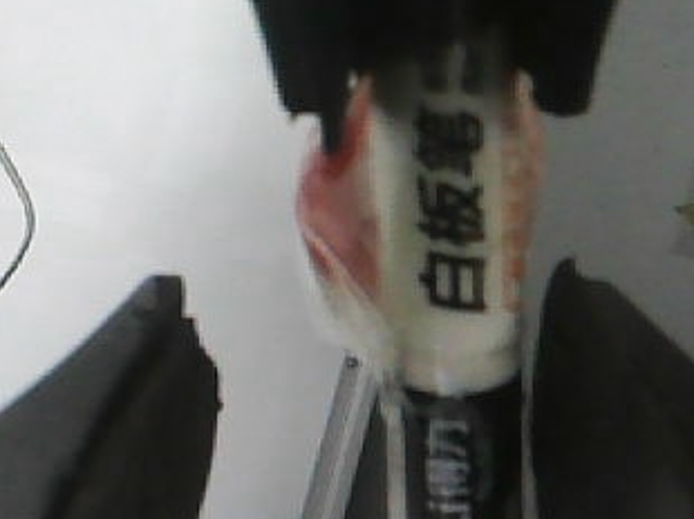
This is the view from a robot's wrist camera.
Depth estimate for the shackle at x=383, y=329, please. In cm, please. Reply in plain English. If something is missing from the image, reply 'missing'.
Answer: missing
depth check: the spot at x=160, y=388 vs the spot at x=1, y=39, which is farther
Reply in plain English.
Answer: the spot at x=1, y=39
